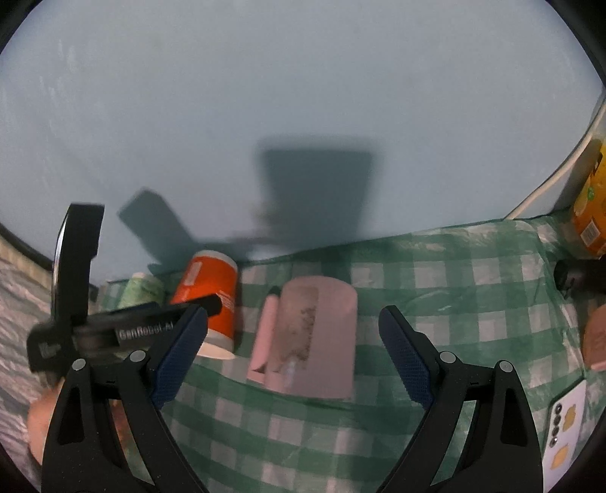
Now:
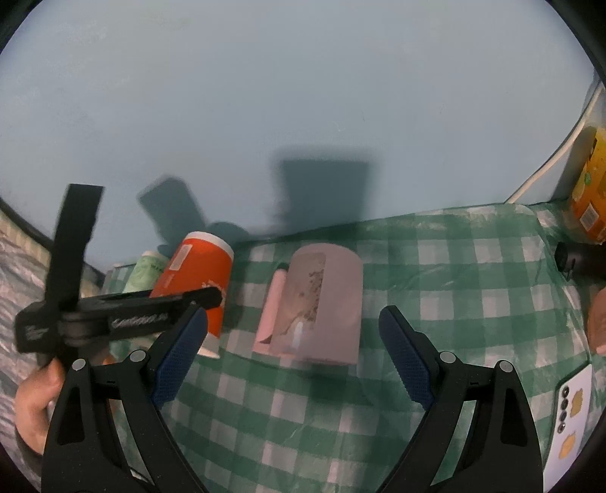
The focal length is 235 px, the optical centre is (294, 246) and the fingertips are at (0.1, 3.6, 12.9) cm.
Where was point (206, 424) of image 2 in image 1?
[207, 445]
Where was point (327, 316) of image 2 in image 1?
[321, 346]
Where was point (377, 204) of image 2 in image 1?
[374, 219]
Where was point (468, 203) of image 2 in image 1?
[467, 222]
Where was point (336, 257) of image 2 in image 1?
[330, 290]
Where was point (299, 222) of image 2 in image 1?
[290, 240]
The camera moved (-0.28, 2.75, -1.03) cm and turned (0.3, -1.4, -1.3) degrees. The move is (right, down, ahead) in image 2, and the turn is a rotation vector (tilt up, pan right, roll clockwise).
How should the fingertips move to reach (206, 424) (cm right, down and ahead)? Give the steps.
Same point in image 1: (207, 445)
Lens distortion: too large to triangulate
Estimated depth ≈ 20.2 cm
Right of the camera ≈ -10.3 cm
Down from the camera ≈ 20.9 cm
From the fingertips = (right, down, depth) − fingertips = (-10.3, 20.9, 20.2) − (0.1, 3.6, 12.9) = (-10.4, 17.3, 7.3) cm
Would closing now pinch that exact spot? no
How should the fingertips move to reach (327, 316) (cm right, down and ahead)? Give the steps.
Same point in image 1: (321, 346)
Lens distortion: too large to triangulate
Estimated depth ≈ 16.2 cm
Right of the camera ≈ 2.4 cm
Down from the camera ≈ 5.0 cm
From the fingertips = (right, down, depth) − fingertips = (2.4, 5.0, 16.2) − (0.1, 3.6, 12.9) = (2.3, 1.4, 3.3) cm
Would closing now pinch that exact spot? no
